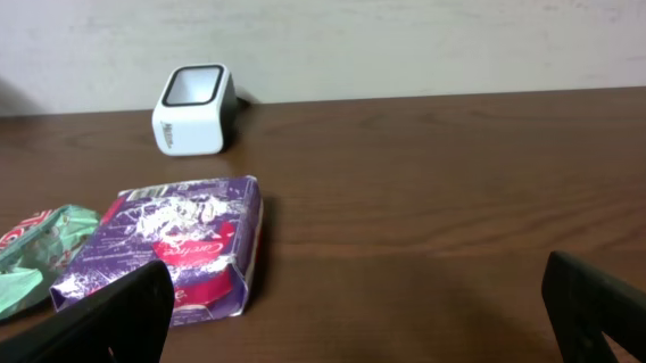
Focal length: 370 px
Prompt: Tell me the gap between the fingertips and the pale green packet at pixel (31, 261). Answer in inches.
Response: about 12 in

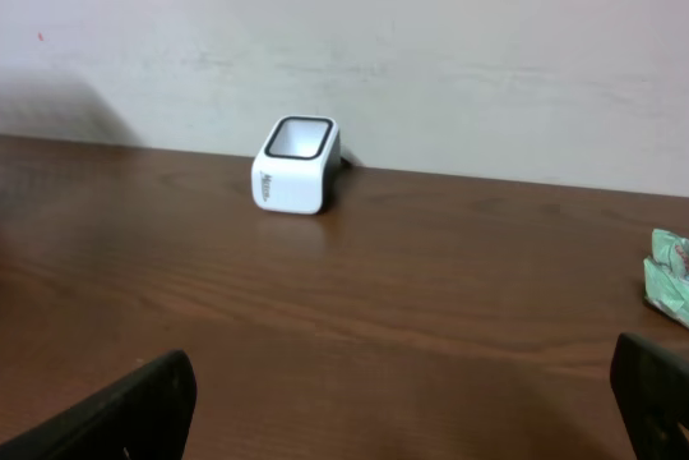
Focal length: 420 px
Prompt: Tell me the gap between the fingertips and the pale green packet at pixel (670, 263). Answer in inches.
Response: about 15 in

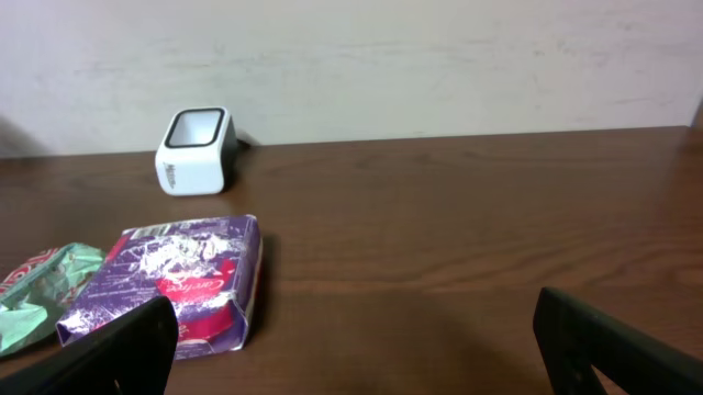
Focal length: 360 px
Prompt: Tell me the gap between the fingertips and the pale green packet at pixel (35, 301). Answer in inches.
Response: about 12 in

